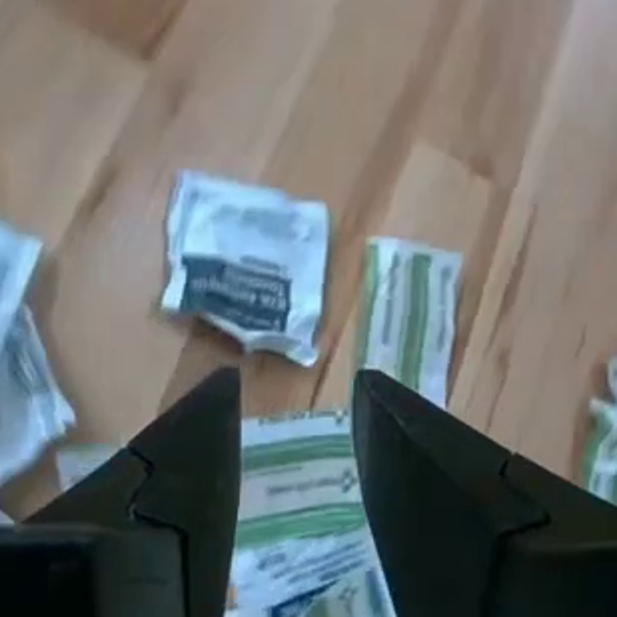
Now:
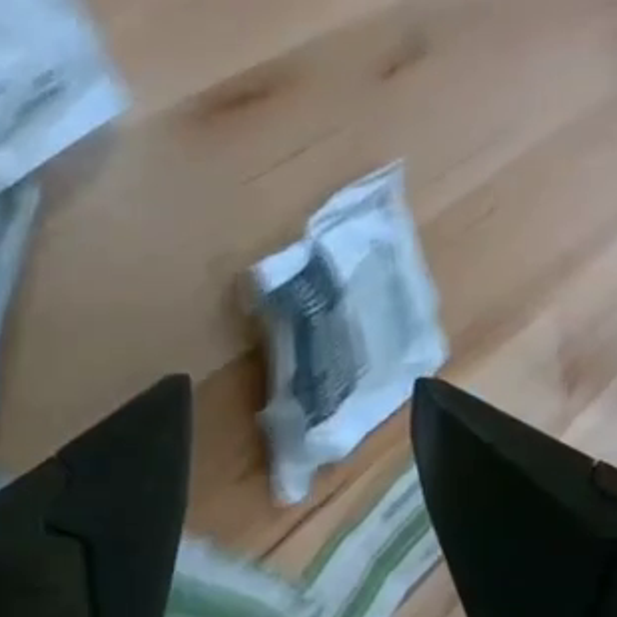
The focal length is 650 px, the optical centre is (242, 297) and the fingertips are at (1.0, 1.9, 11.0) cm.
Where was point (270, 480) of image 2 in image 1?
[289, 360]
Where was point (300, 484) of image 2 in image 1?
[306, 354]
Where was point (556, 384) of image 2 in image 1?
[469, 180]
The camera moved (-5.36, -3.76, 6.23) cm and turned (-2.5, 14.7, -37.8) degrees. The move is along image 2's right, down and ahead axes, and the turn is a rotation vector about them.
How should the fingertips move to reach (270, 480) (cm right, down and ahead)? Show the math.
In image 1: (289, 360)
Lens distortion: small
With the camera's turn undone = (289, 360) rotated by (2.5, -14.7, 37.8) degrees = (92, 296)
Parallax in y = 296 − 480 = -184 px
Pixels from centre = 296 − 297 = -1 px
Depth = (focal length × move down − pixels from centre × move ahead) ÷ parallax = (650 × (-3.76) − (-1) × 6.23) ÷ (-184) = (-2444 − (-6.23)) ÷ (-184) = -2437.77 ÷ (-184) = 13.2 cm
Right of the camera = (x − centre x) × depth ÷ focal length = (270 − 242) × 13.2 ÷ 650 = 0.6 cm
Down from the camera = (y − centre y) × depth ÷ focal length = (480 − 297) × 13.2 ÷ 650 = 3.7 cm
Offset = (right, down, depth) − fingertips = (0.6, 3.7, 13.2) − (1.0, 1.9, 11.0) = (-0.4, 1.8, 2.2) cm
Is that point where the fingertips would close? no
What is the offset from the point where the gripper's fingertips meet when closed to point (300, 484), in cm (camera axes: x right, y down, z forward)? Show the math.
In image 1: (306, 354)
Lens distortion: small
With the camera's turn undone = (306, 354) rotated by (2.5, -14.7, 37.8) degrees = (110, 302)
Parallax in x = 110 − 300 = -190 px
Pixels from centre = 110 − 242 = -132 px
Depth = (focal length × move right − pixels from centre × move ahead) ÷ parallax = (650 × (-5.36) − (-132) × 6.23) ÷ (-190) = (-3484 − (-822.36)) ÷ (-190) = -2661.64 ÷ (-190) = 14.0 cm
Right of the camera = (x − centre x) × depth ÷ focal length = (300 − 242) × 14.0 ÷ 650 = 1.2 cm
Down from the camera = (y − centre y) × depth ÷ focal length = (484 − 297) × 14.0 ÷ 650 = 4.0 cm
Offset = (right, down, depth) − fingertips = (1.2, 4.0, 14.0) − (1.0, 1.9, 11.0) = (0.2, 2.1, 3.0) cm
Is that point where the fingertips would close? no
